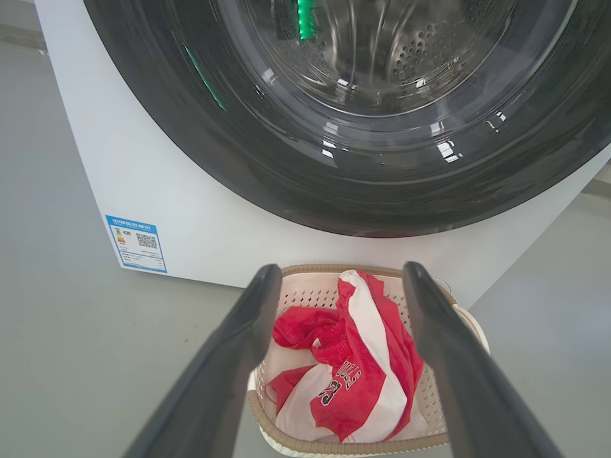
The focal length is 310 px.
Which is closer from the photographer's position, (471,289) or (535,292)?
(471,289)

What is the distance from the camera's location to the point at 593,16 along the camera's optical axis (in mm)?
219

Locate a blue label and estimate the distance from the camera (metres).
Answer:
(136, 243), 0.498 metres

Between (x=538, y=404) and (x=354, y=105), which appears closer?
(x=354, y=105)

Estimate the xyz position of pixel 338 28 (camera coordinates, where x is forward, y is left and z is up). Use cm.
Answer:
(31.2, -3.4, 20.0)

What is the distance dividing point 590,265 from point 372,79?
96.6 cm

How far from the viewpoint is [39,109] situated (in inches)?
34.66

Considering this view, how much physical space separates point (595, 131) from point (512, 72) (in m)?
0.10

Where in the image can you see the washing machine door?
(265, 159)

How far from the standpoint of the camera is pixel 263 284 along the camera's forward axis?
3.55 inches

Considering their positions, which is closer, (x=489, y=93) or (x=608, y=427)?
(x=489, y=93)

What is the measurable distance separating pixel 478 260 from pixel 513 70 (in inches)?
10.54

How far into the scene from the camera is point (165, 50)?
0.28 metres

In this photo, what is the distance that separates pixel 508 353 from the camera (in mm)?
556

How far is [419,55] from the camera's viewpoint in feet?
1.03

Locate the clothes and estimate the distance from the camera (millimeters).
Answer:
[347,368], 387 millimeters

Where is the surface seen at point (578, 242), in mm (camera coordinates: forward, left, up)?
(903, -903, -41)

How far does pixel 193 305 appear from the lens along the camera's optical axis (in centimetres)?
54.0

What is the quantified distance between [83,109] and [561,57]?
0.47 meters

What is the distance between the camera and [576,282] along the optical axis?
753 millimetres
